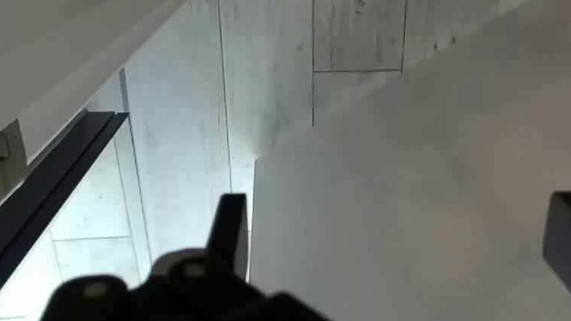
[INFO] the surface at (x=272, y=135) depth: 1.361 meters
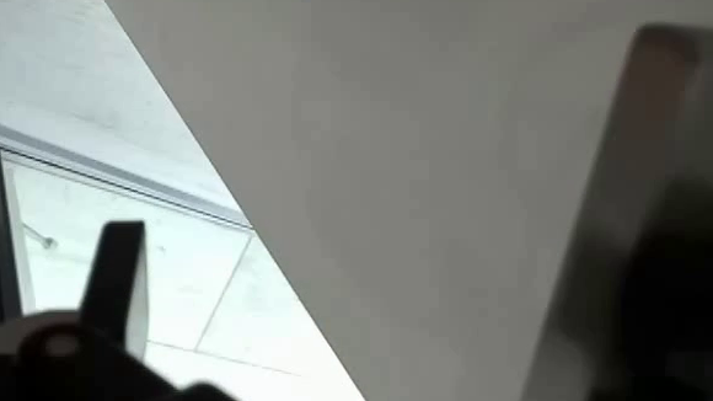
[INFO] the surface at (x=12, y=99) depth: 1.054 meters
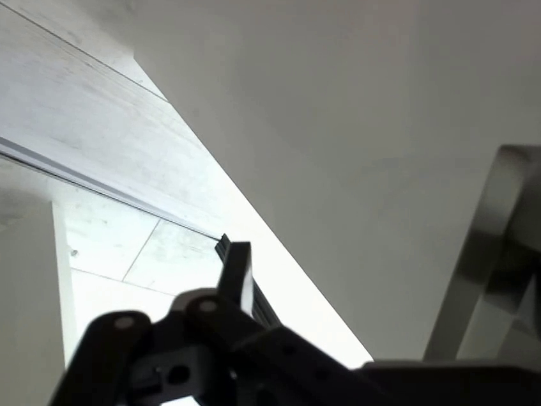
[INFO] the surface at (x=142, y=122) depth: 1.103 meters
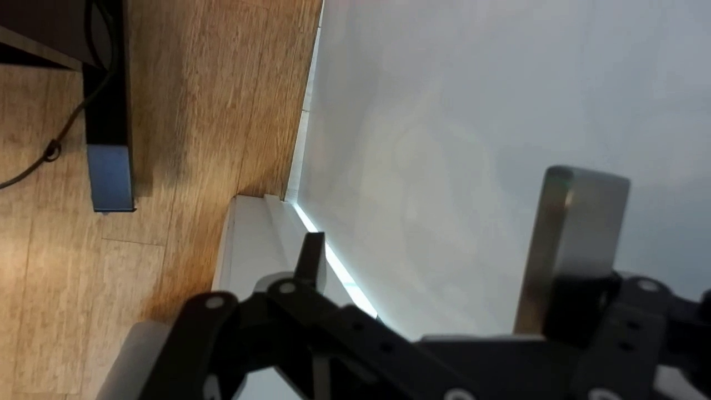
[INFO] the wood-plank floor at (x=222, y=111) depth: 1.047 meters
